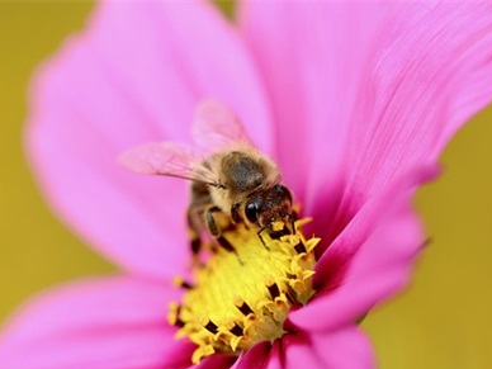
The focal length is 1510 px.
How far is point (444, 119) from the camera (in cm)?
8.9
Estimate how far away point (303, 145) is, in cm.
11.2
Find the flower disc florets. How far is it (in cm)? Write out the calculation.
Pixel: (245, 291)
Edge pixels: (176, 336), (318, 239)
Size in the image = √((318 - 176)² + (336 - 239)²) = 172 px
True size ≈ 1.2 cm
Distance = focal length × true size / size in the image = 1510 × 1.2 / 172 = 10.5 cm
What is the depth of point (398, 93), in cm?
9.4
